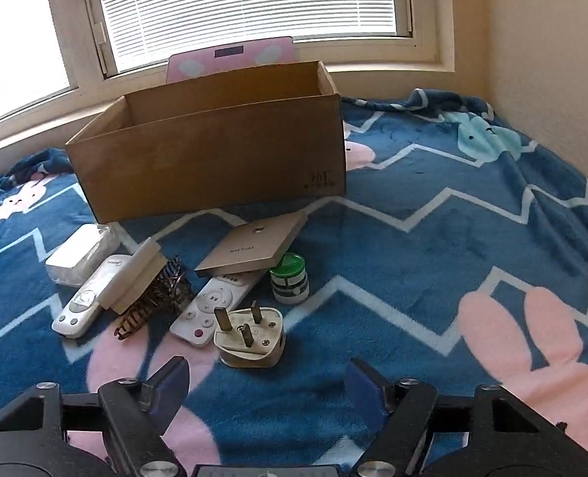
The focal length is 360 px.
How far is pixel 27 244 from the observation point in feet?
1.50

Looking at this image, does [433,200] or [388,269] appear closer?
[388,269]

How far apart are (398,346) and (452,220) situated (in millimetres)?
193

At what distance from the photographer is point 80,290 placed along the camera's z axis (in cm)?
33.3

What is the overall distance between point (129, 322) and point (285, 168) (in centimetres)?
24.4

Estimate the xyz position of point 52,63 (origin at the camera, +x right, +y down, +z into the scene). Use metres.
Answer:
(-0.603, -0.473, 0.726)

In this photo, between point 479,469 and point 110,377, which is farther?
point 110,377

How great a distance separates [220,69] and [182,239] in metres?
0.43

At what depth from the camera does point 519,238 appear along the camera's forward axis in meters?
0.35

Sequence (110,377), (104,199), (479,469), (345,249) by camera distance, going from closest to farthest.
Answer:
(479,469) < (110,377) < (345,249) < (104,199)

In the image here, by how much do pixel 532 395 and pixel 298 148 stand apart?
0.34 m

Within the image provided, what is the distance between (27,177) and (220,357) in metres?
0.77

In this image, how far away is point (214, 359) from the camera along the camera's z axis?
0.27m

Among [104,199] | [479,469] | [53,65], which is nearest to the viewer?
[479,469]

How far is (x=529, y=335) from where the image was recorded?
25.1 cm

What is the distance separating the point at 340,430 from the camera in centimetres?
21.0

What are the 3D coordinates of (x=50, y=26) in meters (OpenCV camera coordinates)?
(-0.589, -0.558, 0.666)

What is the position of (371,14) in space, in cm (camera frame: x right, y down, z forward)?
(17.8, -49.8, 69.6)

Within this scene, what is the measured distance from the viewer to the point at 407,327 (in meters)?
0.28

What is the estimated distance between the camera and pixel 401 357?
9.95 inches

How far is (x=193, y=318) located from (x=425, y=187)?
33.0 centimetres

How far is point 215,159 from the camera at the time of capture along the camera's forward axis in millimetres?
417

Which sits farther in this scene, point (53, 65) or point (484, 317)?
point (53, 65)
